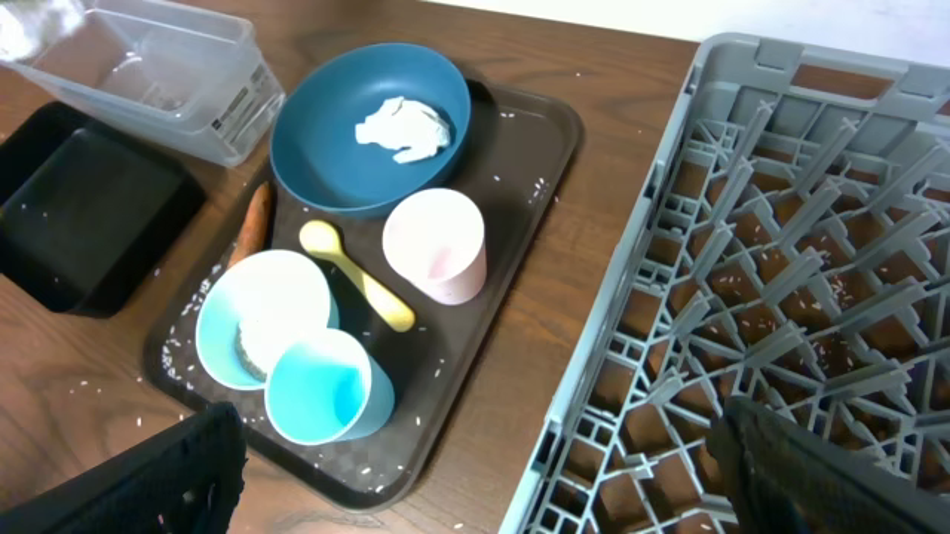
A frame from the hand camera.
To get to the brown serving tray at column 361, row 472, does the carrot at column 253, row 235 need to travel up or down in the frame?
down
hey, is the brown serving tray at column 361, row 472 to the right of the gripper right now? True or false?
false
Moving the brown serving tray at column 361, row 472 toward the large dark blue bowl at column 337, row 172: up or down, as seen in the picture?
up
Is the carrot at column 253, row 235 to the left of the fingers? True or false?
true
